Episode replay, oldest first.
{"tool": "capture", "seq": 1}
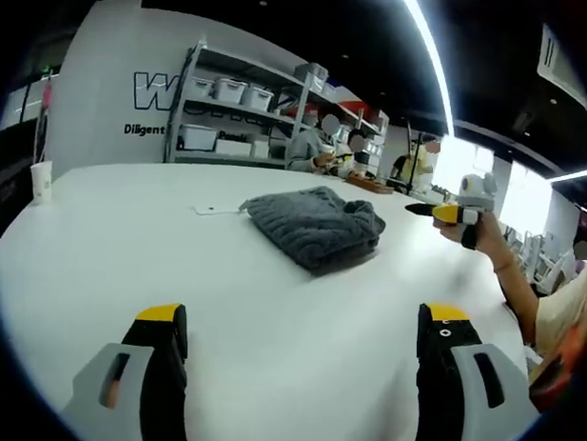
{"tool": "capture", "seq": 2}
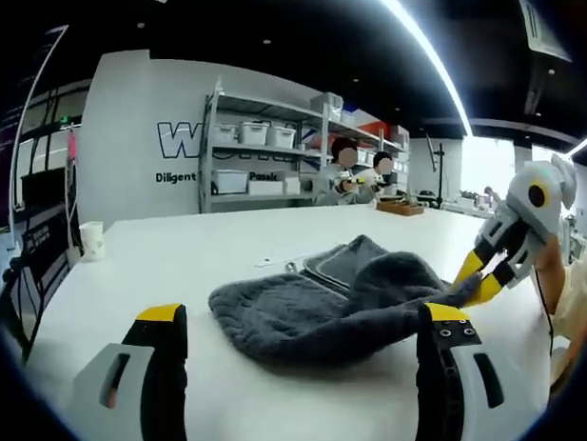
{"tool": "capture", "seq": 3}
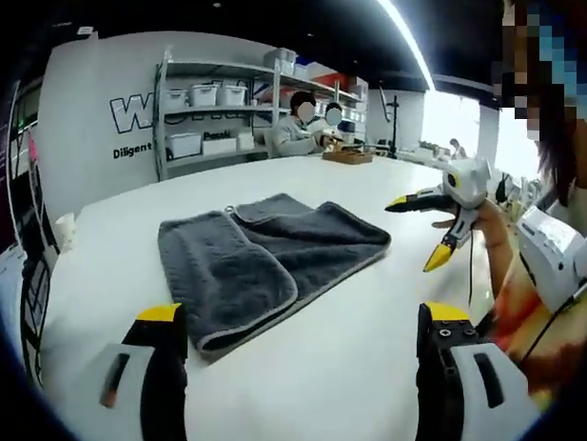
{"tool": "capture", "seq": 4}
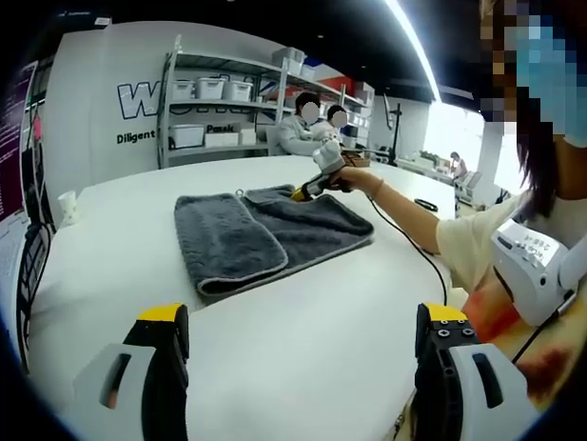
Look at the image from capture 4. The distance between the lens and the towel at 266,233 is 13.7 inches.
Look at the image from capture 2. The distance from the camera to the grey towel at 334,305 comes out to 10.0 inches.
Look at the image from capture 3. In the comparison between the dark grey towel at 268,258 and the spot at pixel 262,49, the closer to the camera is the dark grey towel at 268,258.
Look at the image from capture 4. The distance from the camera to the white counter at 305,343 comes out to 7.7 inches.
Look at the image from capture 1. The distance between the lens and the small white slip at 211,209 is 14.3 inches.
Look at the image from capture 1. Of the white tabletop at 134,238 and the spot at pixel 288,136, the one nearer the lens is the white tabletop at 134,238.
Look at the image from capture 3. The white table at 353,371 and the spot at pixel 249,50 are 145.0 inches apart.
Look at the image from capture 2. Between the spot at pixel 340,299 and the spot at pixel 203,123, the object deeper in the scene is the spot at pixel 203,123.
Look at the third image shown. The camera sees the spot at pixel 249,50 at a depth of 91.6 inches.
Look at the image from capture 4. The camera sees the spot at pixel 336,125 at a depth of 84.6 inches.
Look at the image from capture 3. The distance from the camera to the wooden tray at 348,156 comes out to 50.2 inches.
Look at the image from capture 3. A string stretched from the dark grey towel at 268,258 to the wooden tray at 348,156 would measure 45.6 inches.
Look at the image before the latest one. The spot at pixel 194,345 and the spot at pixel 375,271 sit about 11.3 inches from each other.
